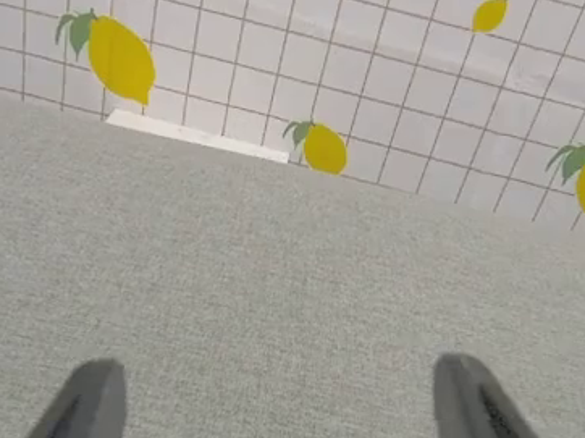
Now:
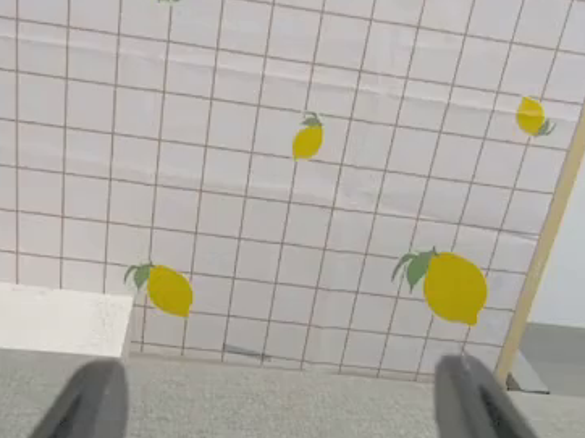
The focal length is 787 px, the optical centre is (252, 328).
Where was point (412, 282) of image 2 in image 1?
[567, 174]
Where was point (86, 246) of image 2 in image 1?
[253, 96]
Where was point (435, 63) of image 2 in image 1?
out of view
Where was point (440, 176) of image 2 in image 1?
out of view
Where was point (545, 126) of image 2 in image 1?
out of view
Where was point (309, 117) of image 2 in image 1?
out of view
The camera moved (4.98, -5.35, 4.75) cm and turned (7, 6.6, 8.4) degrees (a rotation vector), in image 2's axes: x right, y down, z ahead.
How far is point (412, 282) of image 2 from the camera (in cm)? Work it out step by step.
Match in image 1: (567, 174)
Lens distortion: small
With the camera's turn undone = (567, 174) rotated by (-7, -6.6, -8.4) degrees = (444, 240)
Shift in y = 240 - 282 = -42 px
Pixels from centre = 240 - 328 = -88 px
Depth = (focal length · move down - pixels from centre · move ahead) / shift = (787 · (-5.35) - (-88) · 4.75) / (-42) = (-4210.45 - (-418)) / (-42) = -3792.45 / (-42) = 90.3 cm
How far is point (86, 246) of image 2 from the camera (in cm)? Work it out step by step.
Match in image 1: (253, 96)
Lens distortion: small
With the camera's turn undone = (253, 96) rotated by (-7, -6.6, -8.4) degrees = (137, 204)
Shift in x = 137 - 86 = 51 px
Pixels from centre = 137 - 252 = -115 px
Depth = (focal length · move right - pixels from centre · move ahead) / shift = (787 · 4.98 - (-115) · 4.75) / 51 = (3919.26 - (-546.25)) / 51 = 4465.51 / 51 = 87.6 cm
